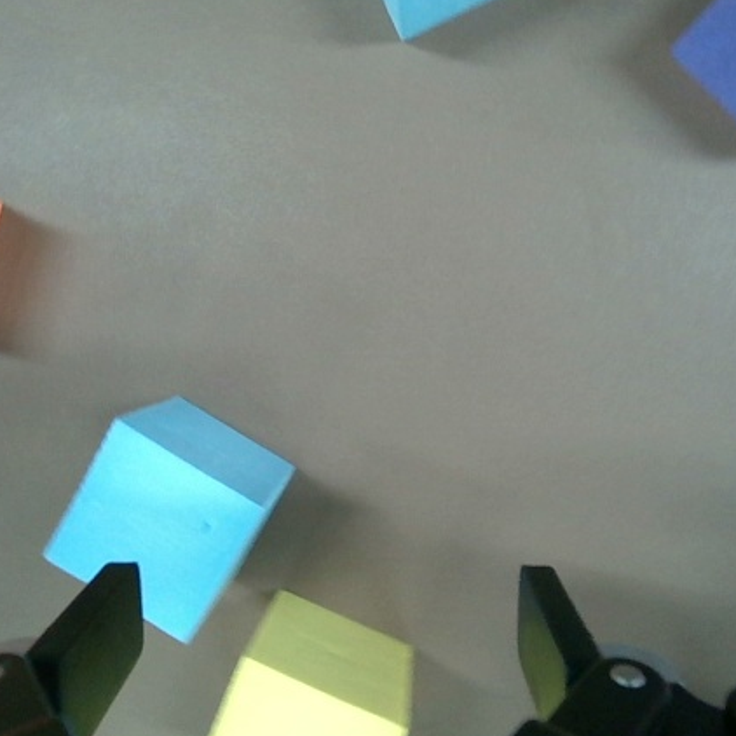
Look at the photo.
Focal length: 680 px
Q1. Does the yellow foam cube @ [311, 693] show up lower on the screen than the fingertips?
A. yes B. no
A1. A

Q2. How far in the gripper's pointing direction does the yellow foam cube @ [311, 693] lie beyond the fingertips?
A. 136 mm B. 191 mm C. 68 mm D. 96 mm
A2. C

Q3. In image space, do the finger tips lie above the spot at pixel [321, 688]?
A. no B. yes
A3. B

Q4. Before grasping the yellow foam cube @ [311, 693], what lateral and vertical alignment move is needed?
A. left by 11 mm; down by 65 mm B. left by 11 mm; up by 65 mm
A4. A

